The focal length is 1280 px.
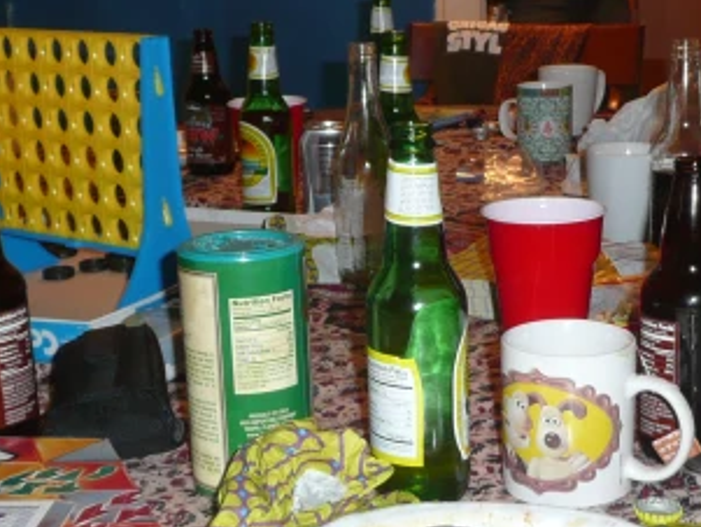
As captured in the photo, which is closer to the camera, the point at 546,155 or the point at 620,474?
the point at 620,474

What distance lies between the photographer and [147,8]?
4329mm

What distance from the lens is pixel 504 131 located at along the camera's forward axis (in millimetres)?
2324

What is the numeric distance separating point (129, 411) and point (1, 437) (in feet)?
0.34

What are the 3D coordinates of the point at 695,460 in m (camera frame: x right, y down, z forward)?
(0.25, 0.14, 0.93)

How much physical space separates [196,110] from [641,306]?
4.91 ft

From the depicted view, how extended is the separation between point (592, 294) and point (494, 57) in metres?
1.81

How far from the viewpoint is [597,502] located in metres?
0.85

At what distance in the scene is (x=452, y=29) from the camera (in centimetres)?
305

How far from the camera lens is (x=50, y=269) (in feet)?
4.89

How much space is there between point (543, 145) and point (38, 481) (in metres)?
1.22

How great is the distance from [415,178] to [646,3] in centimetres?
517

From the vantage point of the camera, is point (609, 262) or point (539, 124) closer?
point (609, 262)

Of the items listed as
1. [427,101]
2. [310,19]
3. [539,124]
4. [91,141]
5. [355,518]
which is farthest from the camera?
[310,19]

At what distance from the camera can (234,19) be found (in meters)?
4.31

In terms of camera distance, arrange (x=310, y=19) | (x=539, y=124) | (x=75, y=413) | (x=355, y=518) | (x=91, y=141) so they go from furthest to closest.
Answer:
1. (x=310, y=19)
2. (x=539, y=124)
3. (x=91, y=141)
4. (x=75, y=413)
5. (x=355, y=518)

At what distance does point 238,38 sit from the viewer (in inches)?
171

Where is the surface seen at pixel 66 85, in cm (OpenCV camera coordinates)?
(-29, -18, 134)

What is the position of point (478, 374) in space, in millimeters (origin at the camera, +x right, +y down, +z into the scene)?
(117, 101, 1164)

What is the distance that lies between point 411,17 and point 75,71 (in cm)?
309

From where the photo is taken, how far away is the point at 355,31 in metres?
4.28

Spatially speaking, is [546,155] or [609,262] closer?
[609,262]

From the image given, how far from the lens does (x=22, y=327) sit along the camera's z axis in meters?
1.01
